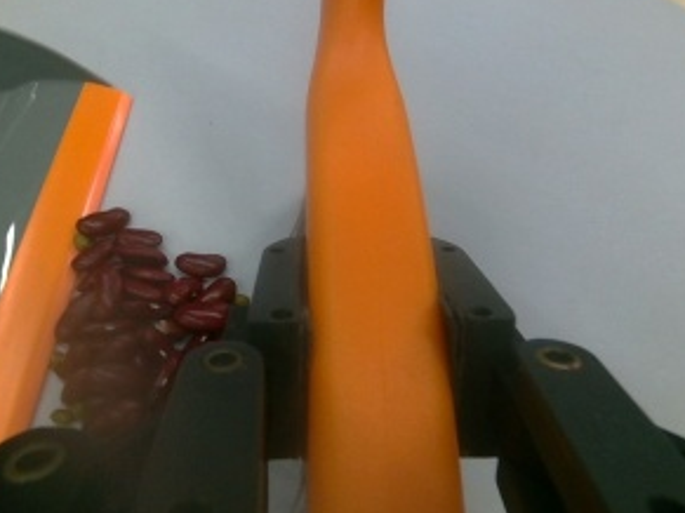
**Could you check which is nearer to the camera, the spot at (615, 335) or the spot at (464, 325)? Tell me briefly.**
The spot at (464, 325).

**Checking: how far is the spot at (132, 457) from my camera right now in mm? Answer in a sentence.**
It's roughly 62 millimeters from the lens.

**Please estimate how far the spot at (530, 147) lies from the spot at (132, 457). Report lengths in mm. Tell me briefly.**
approx 191 millimeters

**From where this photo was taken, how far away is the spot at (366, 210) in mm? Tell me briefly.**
Maybe 100 millimeters.

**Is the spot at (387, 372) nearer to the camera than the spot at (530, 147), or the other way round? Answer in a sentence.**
The spot at (387, 372) is closer.

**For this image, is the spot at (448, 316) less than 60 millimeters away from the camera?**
nope

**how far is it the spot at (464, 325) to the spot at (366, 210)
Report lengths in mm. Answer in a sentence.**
That's roughly 32 millimeters.

